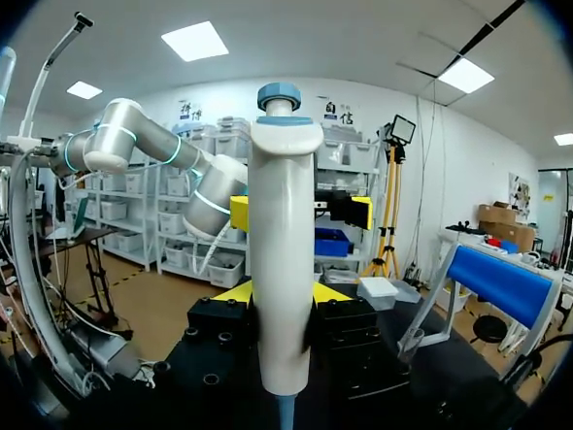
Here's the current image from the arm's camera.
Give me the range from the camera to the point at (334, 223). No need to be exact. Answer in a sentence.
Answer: I'd estimate 8 ft.
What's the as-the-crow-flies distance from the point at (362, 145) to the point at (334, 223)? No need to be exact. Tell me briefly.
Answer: Roughly 3 ft in a straight line.
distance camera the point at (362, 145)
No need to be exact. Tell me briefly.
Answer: Close to 6 ft.
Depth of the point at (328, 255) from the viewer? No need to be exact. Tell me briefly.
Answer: Close to 6 ft.
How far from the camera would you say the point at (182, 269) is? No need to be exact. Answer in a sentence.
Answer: The point at (182, 269) sits about 7 ft away.
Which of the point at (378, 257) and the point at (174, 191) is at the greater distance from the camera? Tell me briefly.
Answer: Farther: the point at (174, 191)
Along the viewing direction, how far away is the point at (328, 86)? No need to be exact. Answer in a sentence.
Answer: It's about 7 ft away.
